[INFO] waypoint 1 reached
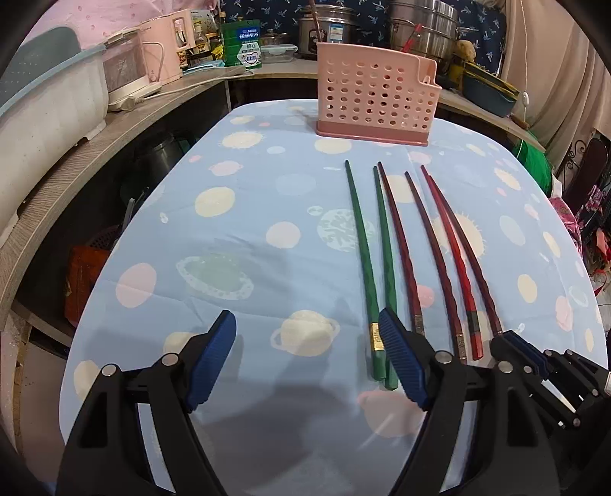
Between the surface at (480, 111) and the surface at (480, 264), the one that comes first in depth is the surface at (480, 264).
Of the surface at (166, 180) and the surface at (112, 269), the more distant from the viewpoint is the surface at (166, 180).
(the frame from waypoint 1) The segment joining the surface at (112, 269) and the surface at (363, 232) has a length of 24.9 cm.
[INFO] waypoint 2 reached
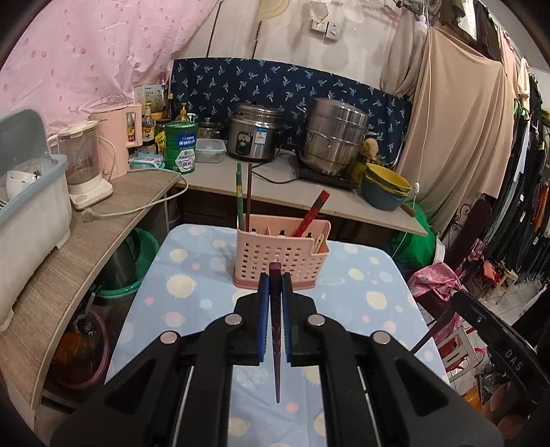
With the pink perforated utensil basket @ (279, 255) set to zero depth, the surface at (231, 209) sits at 48.6 cm.
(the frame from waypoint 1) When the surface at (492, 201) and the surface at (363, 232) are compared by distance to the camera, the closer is the surface at (363, 232).
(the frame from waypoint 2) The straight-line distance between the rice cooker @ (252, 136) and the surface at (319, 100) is 32.9 cm.
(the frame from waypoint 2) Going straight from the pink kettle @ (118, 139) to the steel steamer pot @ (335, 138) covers 80.5 cm.
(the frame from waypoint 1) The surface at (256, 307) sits 16.1 cm from the camera.
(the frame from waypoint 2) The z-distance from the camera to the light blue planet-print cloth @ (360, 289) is 47.9 cm.
